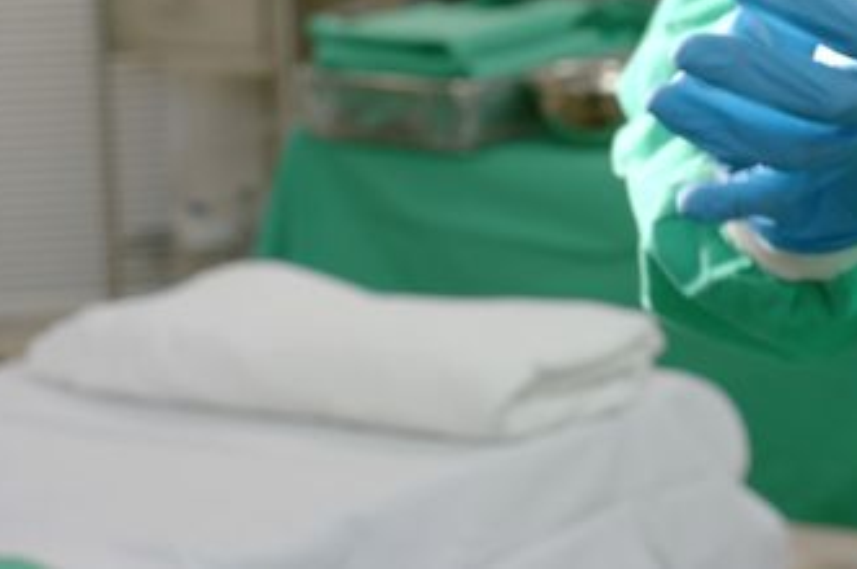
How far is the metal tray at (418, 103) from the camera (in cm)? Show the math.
Endpoints: (298, 104), (539, 115)
Physical span ≈ 31.4 cm
Apparent span = sqrt((539 - 298)^2 + (115 - 104)^2) = 241 px
Focal length ≈ 2630 px
Distance = focal length * physical span / apparent span = 2630 * 31.4 / 241 = 342.7 cm
